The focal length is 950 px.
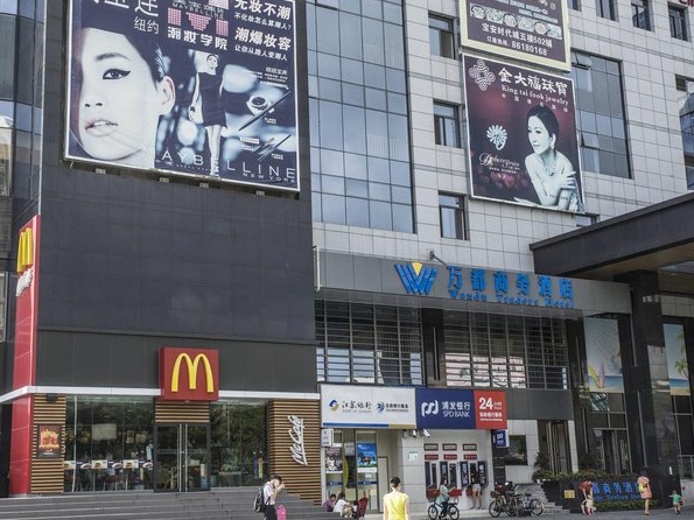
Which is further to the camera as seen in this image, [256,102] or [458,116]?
[458,116]

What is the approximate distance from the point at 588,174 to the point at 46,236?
26.3m

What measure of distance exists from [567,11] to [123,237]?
26.1 meters

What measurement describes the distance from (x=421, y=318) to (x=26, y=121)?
17.9 metres

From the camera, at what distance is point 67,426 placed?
30.5 m

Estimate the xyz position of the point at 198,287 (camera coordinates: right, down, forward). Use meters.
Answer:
(-5.25, 0.97, 33.55)

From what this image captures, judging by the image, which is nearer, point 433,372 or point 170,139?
point 170,139

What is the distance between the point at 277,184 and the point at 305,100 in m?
3.74

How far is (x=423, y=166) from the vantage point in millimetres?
41351

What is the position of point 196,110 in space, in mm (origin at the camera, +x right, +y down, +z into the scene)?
(-5446, -5423, 34342)

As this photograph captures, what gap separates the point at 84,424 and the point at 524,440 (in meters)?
20.3

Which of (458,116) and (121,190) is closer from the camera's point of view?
(121,190)

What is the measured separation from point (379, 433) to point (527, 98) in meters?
16.9

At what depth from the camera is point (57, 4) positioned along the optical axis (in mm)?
32603

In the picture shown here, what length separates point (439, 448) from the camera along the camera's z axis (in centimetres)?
4021

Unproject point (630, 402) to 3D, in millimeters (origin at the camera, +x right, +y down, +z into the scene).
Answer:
(12375, 6245, 41812)

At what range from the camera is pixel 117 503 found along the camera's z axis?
28198 millimetres

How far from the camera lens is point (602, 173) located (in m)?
46.4

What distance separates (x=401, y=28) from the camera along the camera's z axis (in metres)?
42.4

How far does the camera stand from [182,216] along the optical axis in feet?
111

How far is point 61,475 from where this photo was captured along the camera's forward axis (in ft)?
97.7
